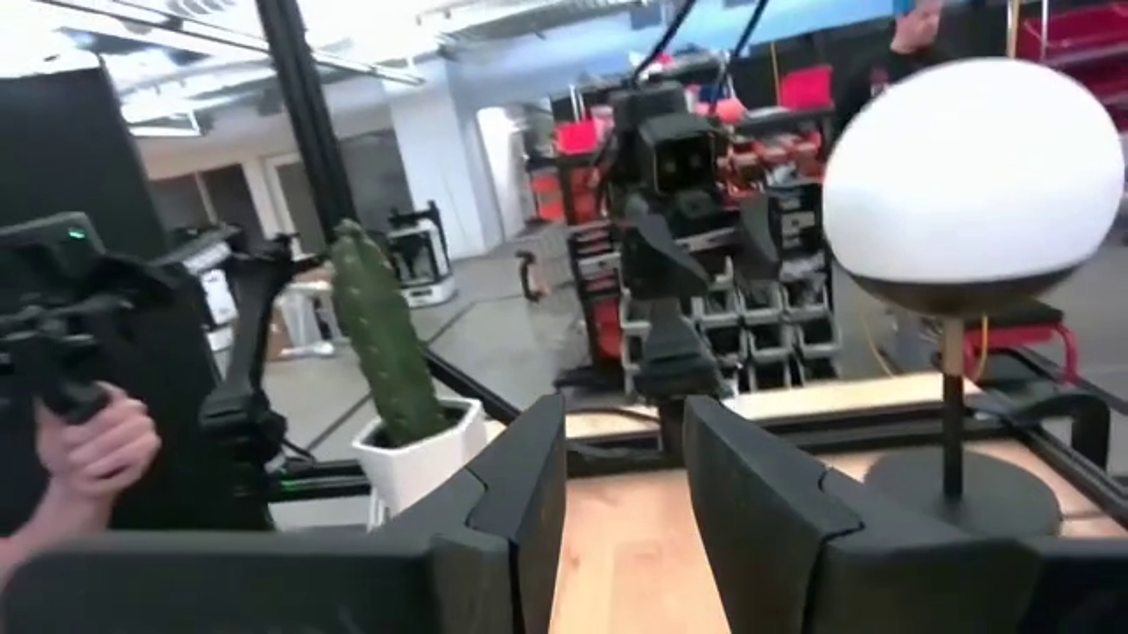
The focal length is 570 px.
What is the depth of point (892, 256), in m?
0.433
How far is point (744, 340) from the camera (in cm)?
223.1
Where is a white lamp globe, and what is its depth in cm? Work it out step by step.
Pixel: (973, 184)
Endpoints: (931, 68), (1012, 301)
Size in pixels = sqrt((1012 - 931)^2 + (301 - 68)^2) = 247 px
Physical size: about 18.4 cm
Distance = focal length * physical size / size in pixels = 570 * 18.4 / 247 = 42.5 cm
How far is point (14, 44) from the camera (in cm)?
342.3
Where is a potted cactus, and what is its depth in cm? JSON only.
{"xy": [420, 439], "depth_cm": 61.4}
